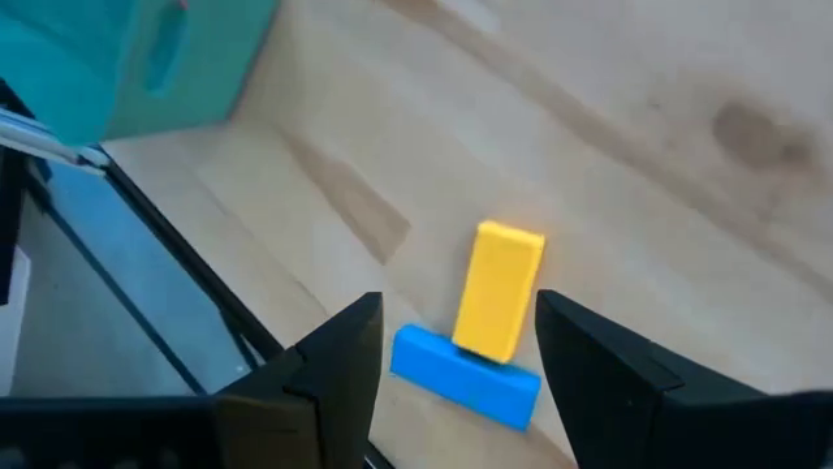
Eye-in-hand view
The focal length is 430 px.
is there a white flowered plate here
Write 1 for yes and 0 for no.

0

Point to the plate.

plate not found

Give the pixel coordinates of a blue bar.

(465, 375)

